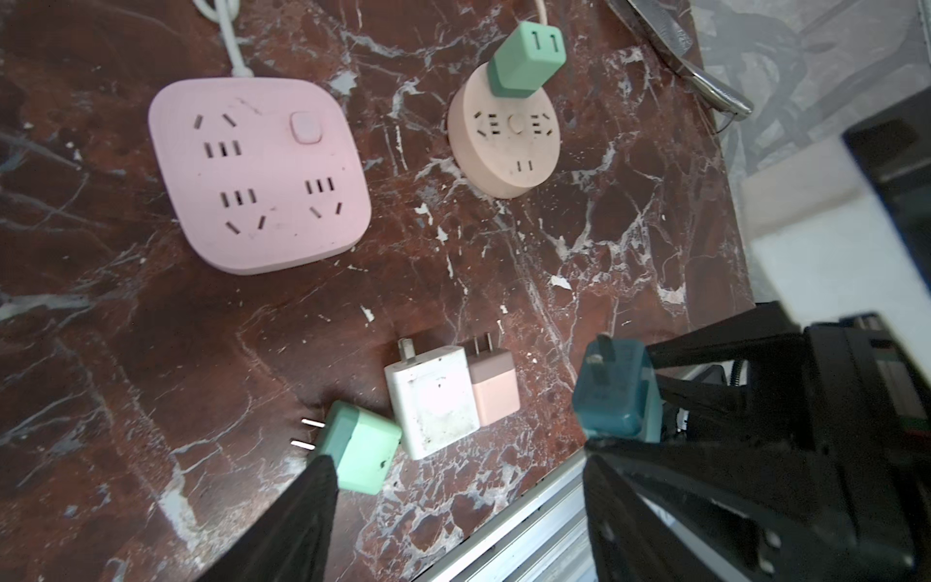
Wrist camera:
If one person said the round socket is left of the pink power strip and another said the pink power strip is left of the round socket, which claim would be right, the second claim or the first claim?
the second claim

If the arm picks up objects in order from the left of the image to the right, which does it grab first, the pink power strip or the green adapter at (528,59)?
the pink power strip

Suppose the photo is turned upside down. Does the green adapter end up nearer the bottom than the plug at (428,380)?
yes

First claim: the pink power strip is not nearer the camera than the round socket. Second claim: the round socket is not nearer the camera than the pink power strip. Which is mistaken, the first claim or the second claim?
the first claim

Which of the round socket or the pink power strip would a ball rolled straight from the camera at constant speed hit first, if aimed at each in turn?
the pink power strip

